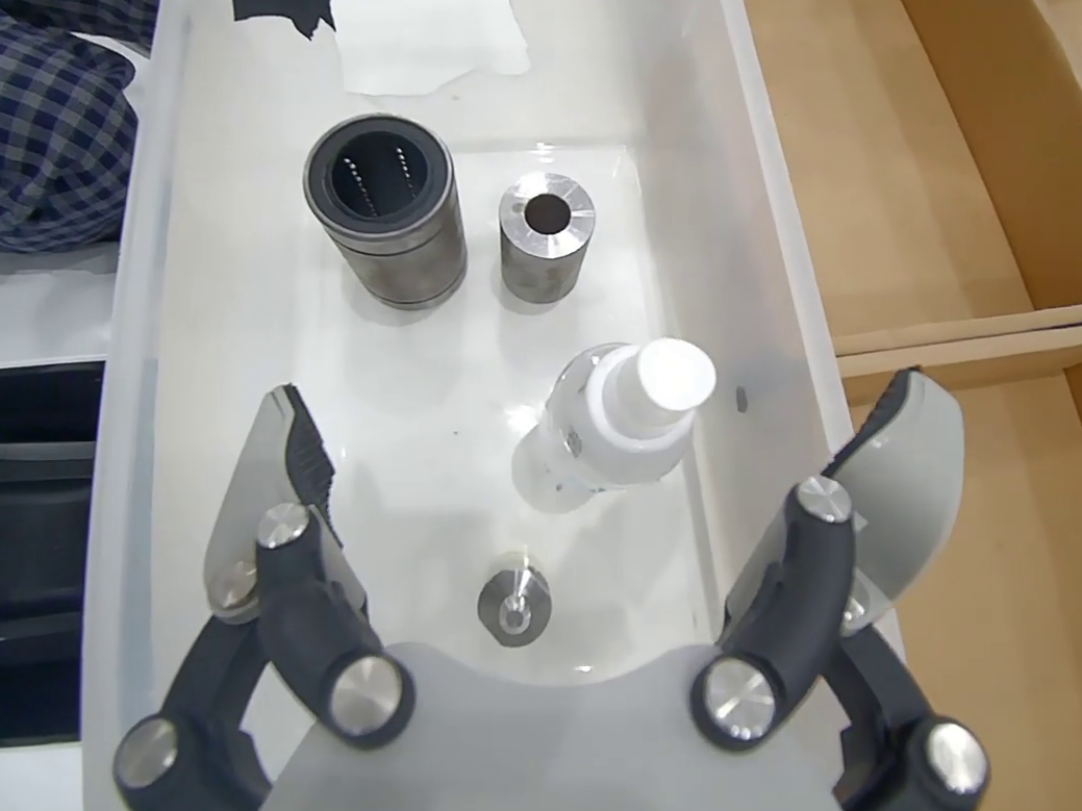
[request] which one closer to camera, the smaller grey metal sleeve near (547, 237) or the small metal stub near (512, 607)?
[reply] The small metal stub
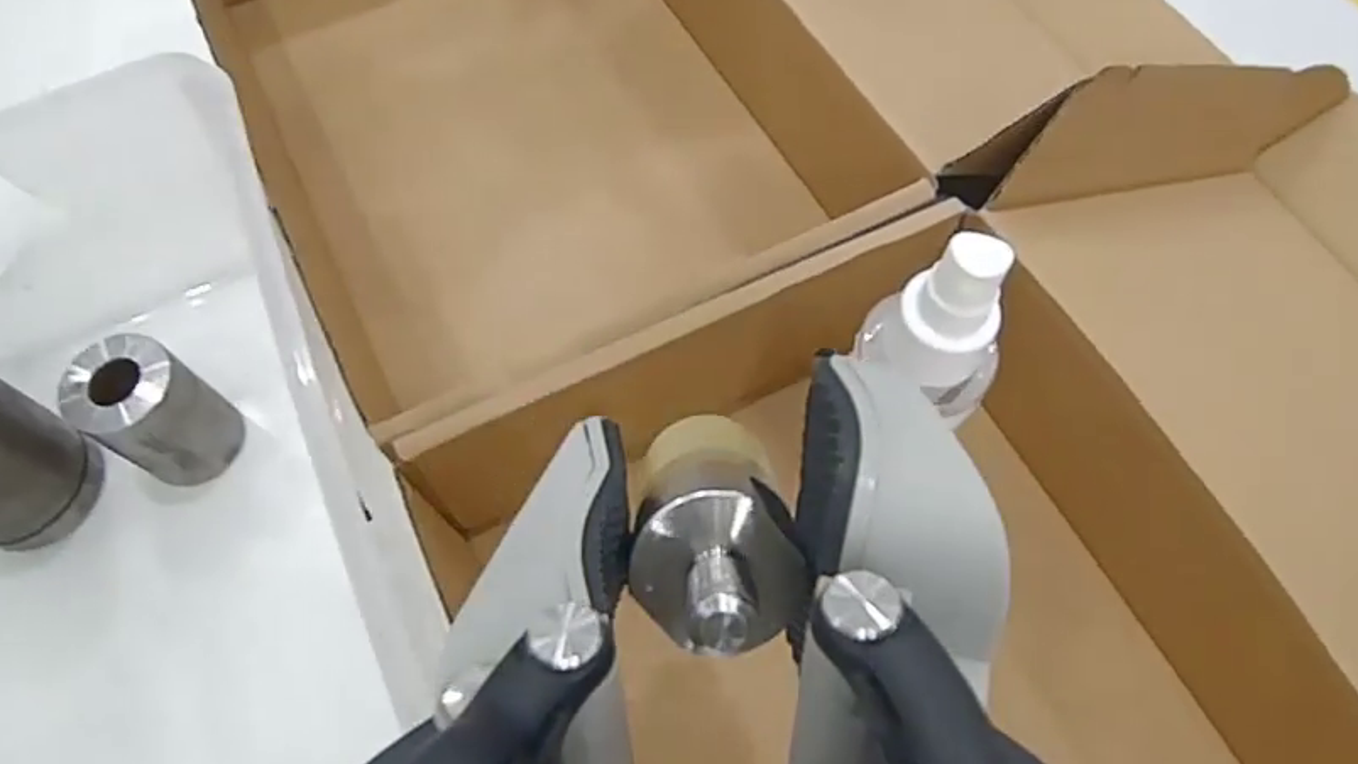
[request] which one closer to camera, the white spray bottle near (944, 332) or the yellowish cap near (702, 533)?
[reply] The yellowish cap
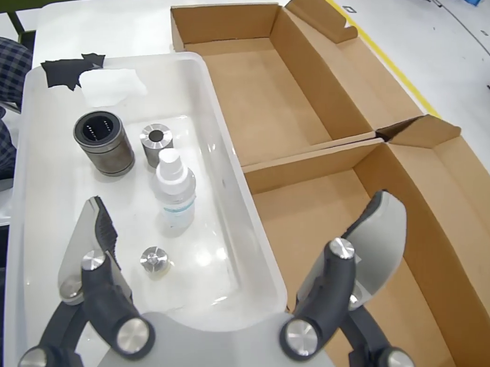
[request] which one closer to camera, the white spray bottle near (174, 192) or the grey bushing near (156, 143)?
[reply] The white spray bottle
